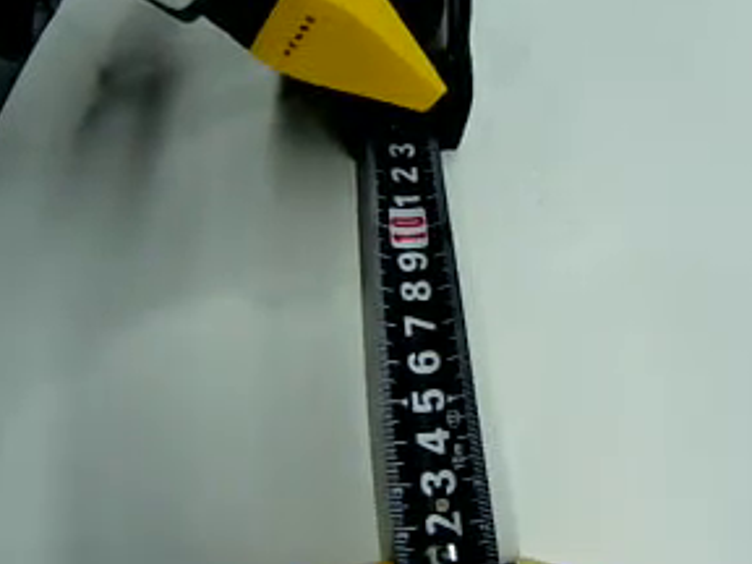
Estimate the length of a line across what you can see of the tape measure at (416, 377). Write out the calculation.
True size ≈ 2.4 cm
Edges: (371, 384), (469, 370)
Apparent size = sqrt((469 - 371)^2 + (384 - 370)^2) = 99 px
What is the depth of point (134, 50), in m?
0.21
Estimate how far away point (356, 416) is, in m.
0.14
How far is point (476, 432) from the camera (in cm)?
12.6
